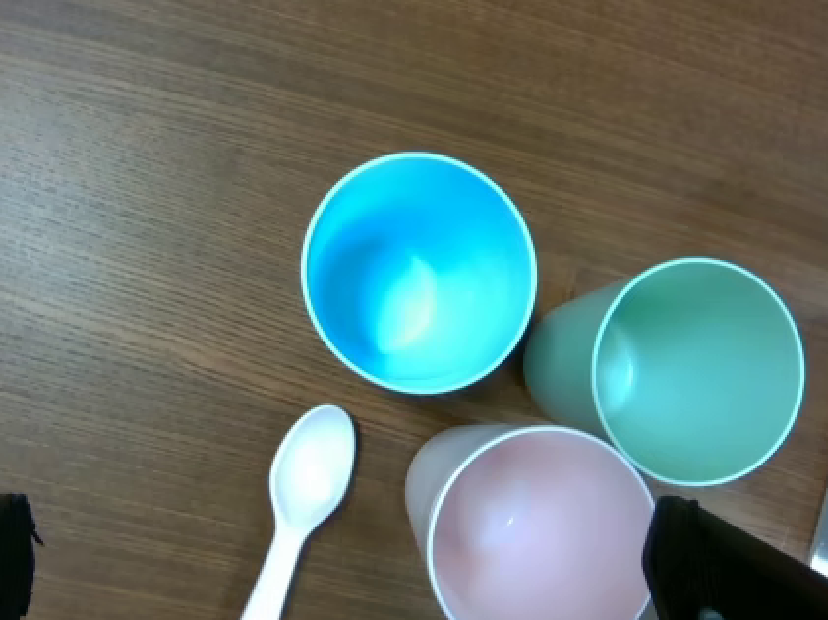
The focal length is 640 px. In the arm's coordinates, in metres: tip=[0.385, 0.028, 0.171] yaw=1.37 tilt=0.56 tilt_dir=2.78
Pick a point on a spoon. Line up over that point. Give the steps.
Spoon: pixel (313, 459)
Going straight down, the gripper lands at: (297, 421)
Error right in the picture ≈ 0.006 m
Error up in the picture ≈ -0.016 m
Picture right, in the arm's axes = (cos(yaw), sin(yaw)) = (cos(1.37), sin(1.37)) = (0.199, 0.980)
Picture up, in the arm's axes = (-sin(yaw), cos(yaw)) = (-0.980, 0.199)
Move = error right × picture right + error up × picture up = 0.006 × (0.199, 0.980) + (-0.016) × (-0.980, 0.199) = (0.017, 0.003) m
Target = tip + move = (0.385, 0.028) + (0.017, 0.003) = (0.402, 0.031) m
Length of the move = √(0.017² + 0.003²) = 0.017 m
Lined up already (within 0.02 m)? 0.017 < 0.02, so yes
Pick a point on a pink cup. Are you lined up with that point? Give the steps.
Pink cup: pixel (528, 496)
Going straight down, the gripper lands at: (297, 421)
Error right in the picture ≈ 0.091 m
Error up in the picture ≈ -0.027 m
Picture right, in the arm's axes = (cos(yaw), sin(yaw)) = (cos(1.37), sin(1.37)) = (0.199, 0.980)
Picture up, in the arm's axes = (-sin(yaw), cos(yaw)) = (-0.980, 0.199)
Move = error right × picture right + error up × picture up = 0.091 × (0.199, 0.980) + (-0.027) × (-0.980, 0.199) = (0.045, 0.084) m
Target = tip + move = (0.385, 0.028) + (0.045, 0.084) = (0.430, 0.112) m
Length of the move = √(0.045² + 0.084²) = 0.095 m
Lined up (within 0.02 m)? 0.095 ≥ 0.02, so no
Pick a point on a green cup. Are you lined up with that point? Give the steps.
Green cup: pixel (663, 359)
Going straight down, the gripper lands at: (297, 421)
Error right in the picture ≈ 0.158 m
Error up in the picture ≈ 0.028 m
Picture right, in the arm's axes = (cos(yaw), sin(yaw)) = (cos(1.37), sin(1.37)) = (0.199, 0.980)
Picture up, in the arm's axes = (-sin(yaw), cos(yaw)) = (-0.980, 0.199)
Move = error right × picture right + error up × picture up = 0.158 × (0.199, 0.980) + 0.028 × (-0.980, 0.199) = (0.004, 0.160) m
Target = tip + move = (0.385, 0.028) + (0.004, 0.160) = (0.389, 0.188) m
Length of the move = √(0.004² + 0.160²) = 0.160 m
Lined up (within 0.02 m)? 0.160 ≥ 0.02, so no
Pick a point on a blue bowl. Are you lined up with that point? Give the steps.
Blue bowl: pixel (417, 248)
Going straight down, the gripper lands at: (297, 421)
Error right in the picture ≈ 0.050 m
Error up in the picture ≈ 0.074 m
Picture right, in the arm's axes = (cos(yaw), sin(yaw)) = (cos(1.37), sin(1.37)) = (0.199, 0.980)
Picture up, in the arm's axes = (-sin(yaw), cos(yaw)) = (-0.980, 0.199)
Move = error right × picture right + error up × picture up = 0.050 × (0.199, 0.980) + 0.074 × (-0.980, 0.199) = (-0.063, 0.064) m
Target = tip + move = (0.385, 0.028) + (-0.063, 0.064) = (0.322, 0.092) m
Length of the move = √((-0.063)² + 0.064²) = 0.090 m
Lined up (within 0.02 m)? 0.090 ≥ 0.02, so no
